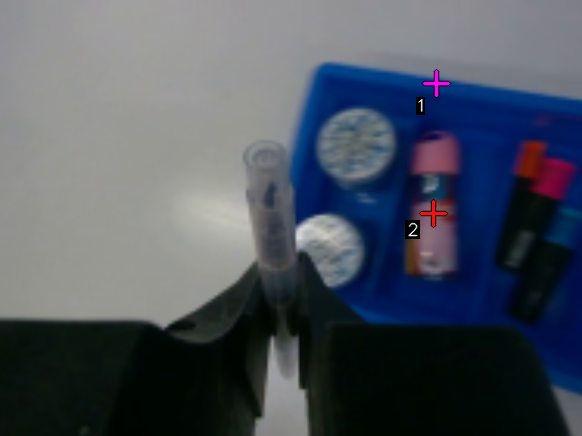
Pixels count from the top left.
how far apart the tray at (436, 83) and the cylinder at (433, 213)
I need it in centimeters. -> 10.5 cm
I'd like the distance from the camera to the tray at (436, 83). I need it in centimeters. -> 27.4 cm
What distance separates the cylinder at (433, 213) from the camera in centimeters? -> 30.3 cm
